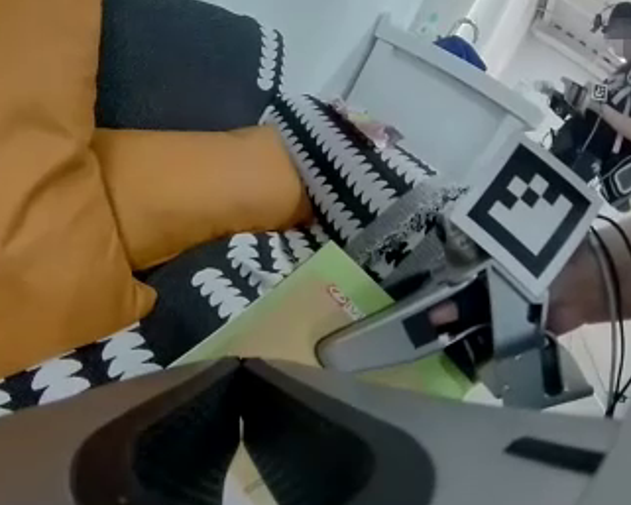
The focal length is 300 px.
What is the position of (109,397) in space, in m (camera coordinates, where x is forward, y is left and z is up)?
(0.064, 0.052, -0.041)

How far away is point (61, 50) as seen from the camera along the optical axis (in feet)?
0.415

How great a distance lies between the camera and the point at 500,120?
0.687 metres

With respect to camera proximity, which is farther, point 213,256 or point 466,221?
point 213,256

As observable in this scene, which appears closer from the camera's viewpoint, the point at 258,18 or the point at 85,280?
the point at 85,280

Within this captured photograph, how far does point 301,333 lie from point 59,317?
0.181m

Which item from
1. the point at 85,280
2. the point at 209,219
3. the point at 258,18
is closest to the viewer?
the point at 85,280

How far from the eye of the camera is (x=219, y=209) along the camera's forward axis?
0.340 metres

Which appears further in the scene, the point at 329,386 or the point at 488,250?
the point at 488,250

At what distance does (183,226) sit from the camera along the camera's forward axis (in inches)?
11.96

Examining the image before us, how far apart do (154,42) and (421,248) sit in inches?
17.28

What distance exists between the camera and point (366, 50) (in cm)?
76.1

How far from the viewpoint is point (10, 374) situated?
0.147m

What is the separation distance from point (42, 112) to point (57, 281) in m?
0.119

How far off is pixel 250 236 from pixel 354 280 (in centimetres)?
21.2

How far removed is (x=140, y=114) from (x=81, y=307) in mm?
241

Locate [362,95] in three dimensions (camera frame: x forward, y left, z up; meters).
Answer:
(0.823, -0.156, 0.454)

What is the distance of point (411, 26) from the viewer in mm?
873

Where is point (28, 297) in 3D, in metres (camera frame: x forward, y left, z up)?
(0.140, 0.187, -0.038)

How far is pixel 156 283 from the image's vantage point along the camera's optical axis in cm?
28.6

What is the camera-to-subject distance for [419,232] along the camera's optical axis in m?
0.413

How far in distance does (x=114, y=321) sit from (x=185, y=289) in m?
0.102

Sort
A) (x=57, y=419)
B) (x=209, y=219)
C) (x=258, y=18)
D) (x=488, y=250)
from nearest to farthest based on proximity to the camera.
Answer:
(x=57, y=419)
(x=488, y=250)
(x=209, y=219)
(x=258, y=18)
